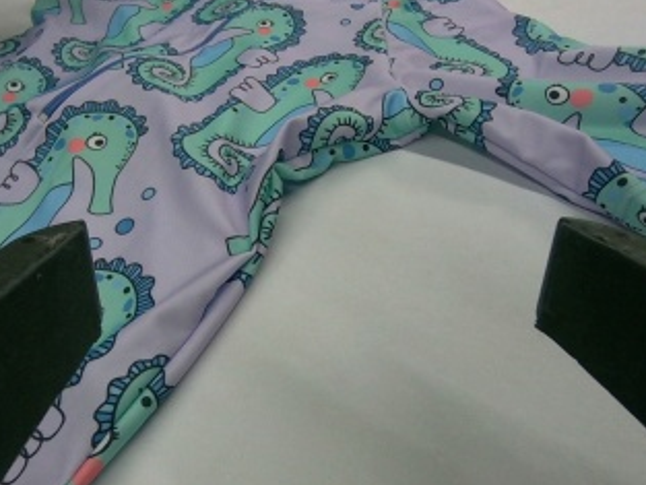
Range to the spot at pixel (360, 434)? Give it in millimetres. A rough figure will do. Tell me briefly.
The depth of the spot at pixel (360, 434) is 122 mm.
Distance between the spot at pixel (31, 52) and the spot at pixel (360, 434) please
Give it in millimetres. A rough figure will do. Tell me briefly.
distance from the spot at pixel (31, 52) to the spot at pixel (360, 434) is roughly 308 mm
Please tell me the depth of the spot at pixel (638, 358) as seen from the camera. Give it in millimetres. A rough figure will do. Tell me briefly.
The spot at pixel (638, 358) is at a depth of 74 mm.
